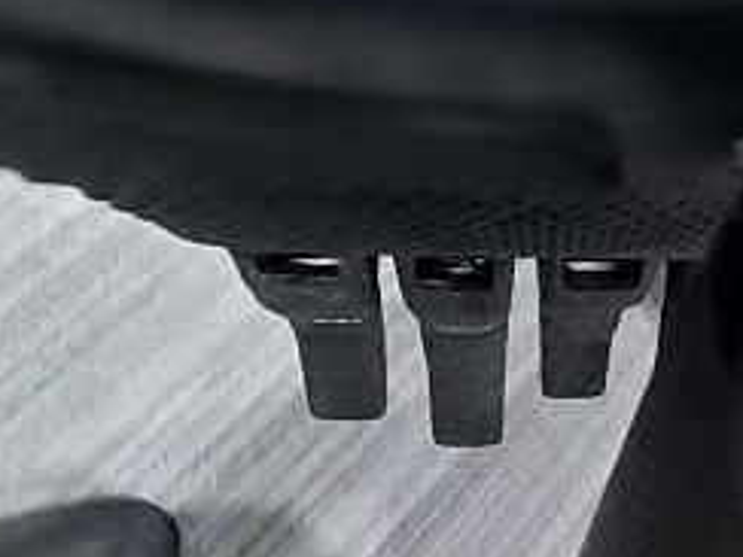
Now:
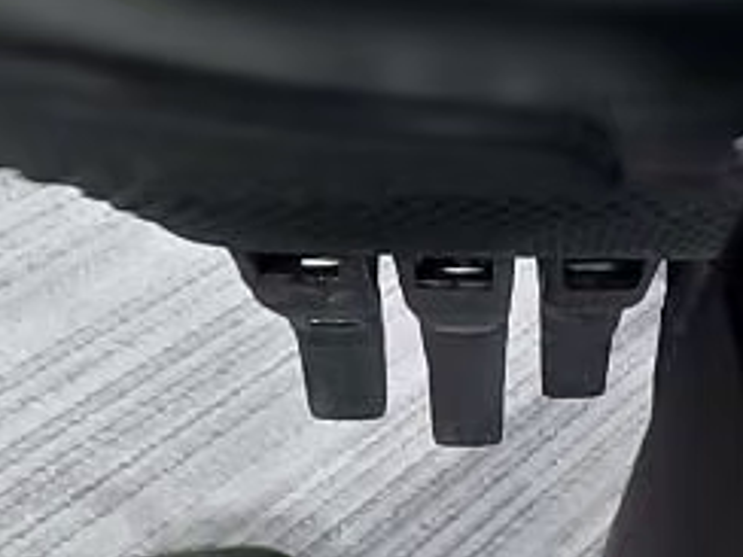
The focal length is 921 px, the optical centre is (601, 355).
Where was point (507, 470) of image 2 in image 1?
hidden
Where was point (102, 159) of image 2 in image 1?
on the gripper
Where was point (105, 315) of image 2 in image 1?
out of view
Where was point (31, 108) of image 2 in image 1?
on the gripper
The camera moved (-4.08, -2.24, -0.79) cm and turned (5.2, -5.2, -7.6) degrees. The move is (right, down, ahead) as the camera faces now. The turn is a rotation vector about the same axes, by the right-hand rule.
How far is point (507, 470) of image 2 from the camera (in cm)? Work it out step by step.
Match in image 1: hidden, so can't triangulate
Depth by eye: about 64.0 cm
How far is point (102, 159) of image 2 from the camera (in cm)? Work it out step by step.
Match in image 1: it moves with the camera, so can't triangulate
Depth by eye: about 6.8 cm
